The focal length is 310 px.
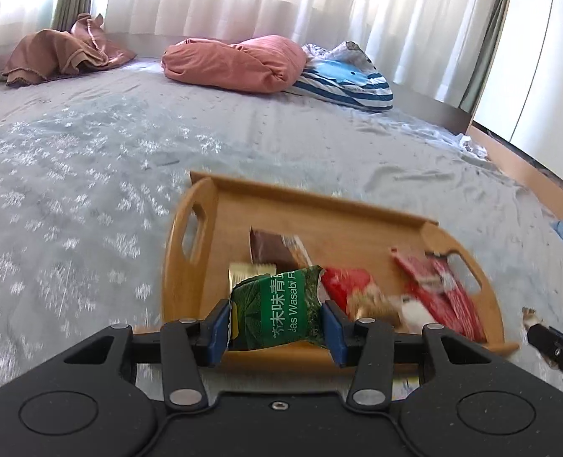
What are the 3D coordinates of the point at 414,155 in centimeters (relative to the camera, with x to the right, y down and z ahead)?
(40.6, -22.3, 87.6)

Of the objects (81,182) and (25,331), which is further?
(81,182)

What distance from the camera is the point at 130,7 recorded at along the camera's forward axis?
1.204 m

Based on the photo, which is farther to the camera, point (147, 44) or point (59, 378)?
point (147, 44)

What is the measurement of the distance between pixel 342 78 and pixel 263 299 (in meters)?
1.294

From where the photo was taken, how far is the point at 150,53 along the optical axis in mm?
1367

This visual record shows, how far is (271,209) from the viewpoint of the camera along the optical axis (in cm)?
39.6

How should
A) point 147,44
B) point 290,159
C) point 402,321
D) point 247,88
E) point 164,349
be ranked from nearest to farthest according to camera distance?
point 164,349 → point 402,321 → point 290,159 → point 247,88 → point 147,44

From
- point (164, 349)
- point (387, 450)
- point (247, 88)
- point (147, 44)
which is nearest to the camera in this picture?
point (387, 450)

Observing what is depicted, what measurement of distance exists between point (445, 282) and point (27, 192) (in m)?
0.530

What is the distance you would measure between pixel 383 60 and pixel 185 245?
163.0 centimetres

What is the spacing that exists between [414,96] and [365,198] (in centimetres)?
143.7

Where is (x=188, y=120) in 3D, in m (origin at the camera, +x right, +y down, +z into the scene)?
(-0.205, -0.239, 0.641)

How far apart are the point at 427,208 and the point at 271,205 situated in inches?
13.32

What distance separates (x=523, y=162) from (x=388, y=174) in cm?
95.6

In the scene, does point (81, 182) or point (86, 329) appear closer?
point (86, 329)

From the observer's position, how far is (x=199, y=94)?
854mm

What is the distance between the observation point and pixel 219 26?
133.1 centimetres

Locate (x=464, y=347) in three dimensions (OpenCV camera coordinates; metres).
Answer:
(0.056, 0.036, 0.079)

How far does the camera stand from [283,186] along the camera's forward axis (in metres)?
0.458

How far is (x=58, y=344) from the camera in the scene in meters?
0.175

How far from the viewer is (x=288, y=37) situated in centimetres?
140.8

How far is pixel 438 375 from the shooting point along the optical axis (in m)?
0.064
